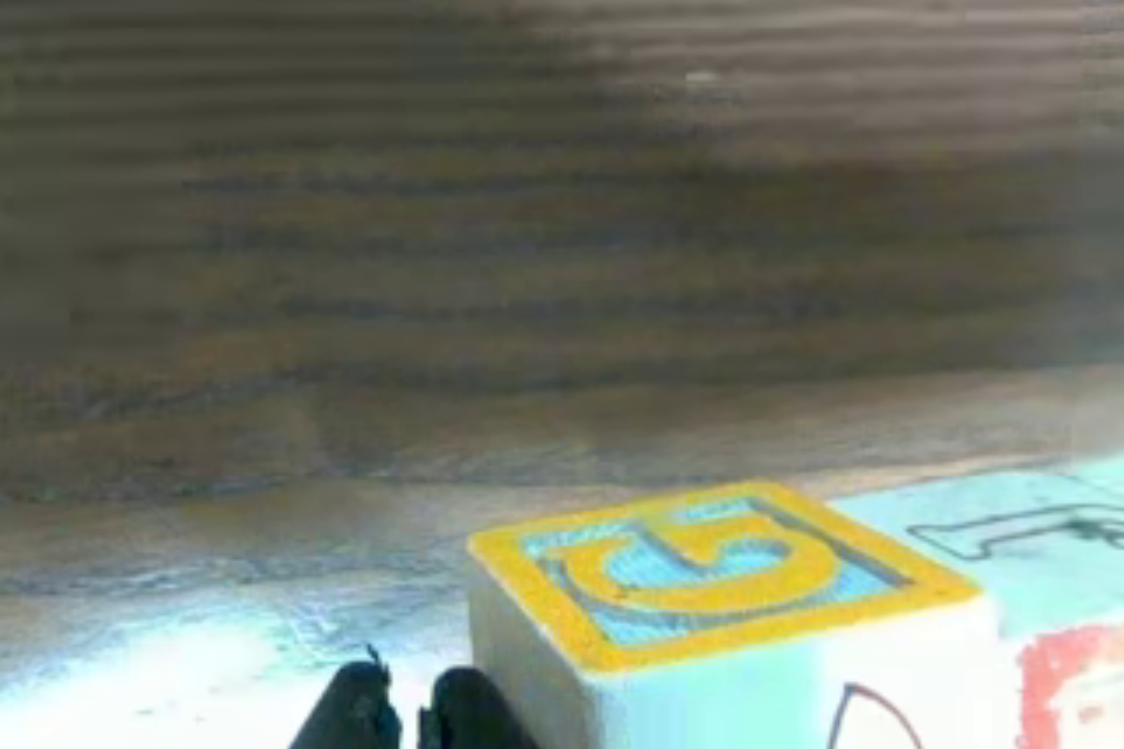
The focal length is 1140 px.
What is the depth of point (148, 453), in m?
0.13
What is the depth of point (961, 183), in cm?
15.3
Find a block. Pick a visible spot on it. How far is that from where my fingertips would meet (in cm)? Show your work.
Where the fingertips would meet: pixel (402, 727), depth: about 9.5 cm
Block: pixel (744, 659), depth: about 7.7 cm
Ahead = object depth - fingertip depth = 7.7 - 9.5 = -1.8 cm
Right of the fingertips: about 2.4 cm
Down from the fingertips: about -1.1 cm
Distance = sqrt(ahead^2 + right^2 + down^2) = sqrt((-1.8)^2 + 2.4^2 + (-1.1)^2) = 3.2 cm
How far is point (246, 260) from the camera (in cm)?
12.9
